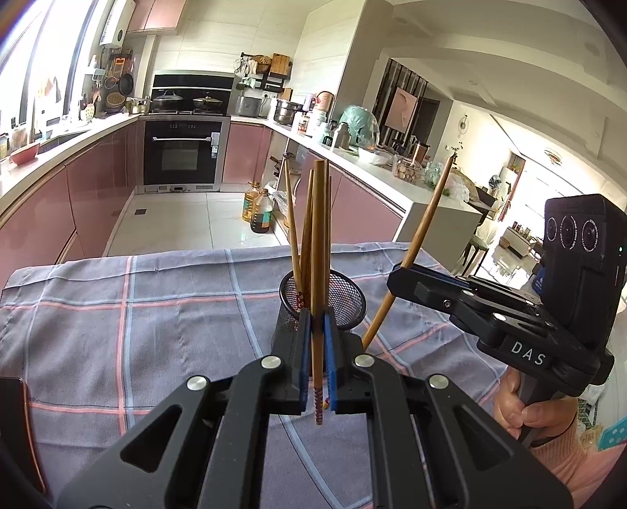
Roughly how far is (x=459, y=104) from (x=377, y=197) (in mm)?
4468

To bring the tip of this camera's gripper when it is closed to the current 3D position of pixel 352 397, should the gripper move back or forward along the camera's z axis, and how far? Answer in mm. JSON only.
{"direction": "back", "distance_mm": 66}

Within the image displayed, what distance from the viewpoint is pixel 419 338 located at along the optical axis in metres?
0.335

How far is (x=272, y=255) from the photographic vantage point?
403 mm

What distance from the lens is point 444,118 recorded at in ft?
11.517

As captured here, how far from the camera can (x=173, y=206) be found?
1.839 metres

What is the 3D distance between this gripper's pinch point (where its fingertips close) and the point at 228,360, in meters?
0.170

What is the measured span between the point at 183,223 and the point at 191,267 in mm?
1614

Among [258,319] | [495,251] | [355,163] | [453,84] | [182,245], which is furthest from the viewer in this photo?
[495,251]

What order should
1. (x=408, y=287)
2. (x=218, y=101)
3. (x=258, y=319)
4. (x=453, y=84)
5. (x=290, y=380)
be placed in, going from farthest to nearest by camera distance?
(x=453, y=84) > (x=218, y=101) > (x=258, y=319) > (x=408, y=287) > (x=290, y=380)

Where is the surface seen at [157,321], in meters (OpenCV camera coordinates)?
(-0.195, 0.084, 0.245)

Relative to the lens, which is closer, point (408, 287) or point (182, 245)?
point (408, 287)

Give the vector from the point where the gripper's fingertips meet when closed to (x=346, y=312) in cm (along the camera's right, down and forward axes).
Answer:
(3.4, 2.9, 12.4)

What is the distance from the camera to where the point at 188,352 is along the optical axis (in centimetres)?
23.0

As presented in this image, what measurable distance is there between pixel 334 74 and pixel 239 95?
119.9cm

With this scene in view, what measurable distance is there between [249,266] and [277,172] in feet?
5.271

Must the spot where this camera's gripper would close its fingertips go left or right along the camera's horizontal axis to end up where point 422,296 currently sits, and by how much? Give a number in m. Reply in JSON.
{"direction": "right", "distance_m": 0.062}

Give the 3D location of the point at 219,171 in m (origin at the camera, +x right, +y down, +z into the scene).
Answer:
(-0.941, -0.804, 2.151)

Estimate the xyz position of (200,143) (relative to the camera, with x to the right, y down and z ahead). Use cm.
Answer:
(-105.8, -101.6, 188.6)

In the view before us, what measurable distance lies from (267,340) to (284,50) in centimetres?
299.5

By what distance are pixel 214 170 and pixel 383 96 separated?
2585mm

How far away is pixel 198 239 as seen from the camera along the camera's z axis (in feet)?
5.179

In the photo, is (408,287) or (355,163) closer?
(408,287)

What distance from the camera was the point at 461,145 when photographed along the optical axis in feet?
12.824

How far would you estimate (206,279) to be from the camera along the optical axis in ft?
1.067

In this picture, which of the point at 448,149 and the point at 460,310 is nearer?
the point at 460,310

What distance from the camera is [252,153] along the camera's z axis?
2.179m
